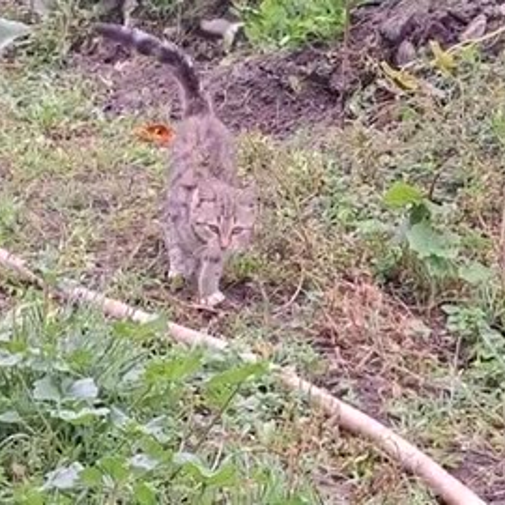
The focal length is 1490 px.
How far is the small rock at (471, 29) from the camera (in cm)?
558.2
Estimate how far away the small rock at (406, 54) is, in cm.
562.7
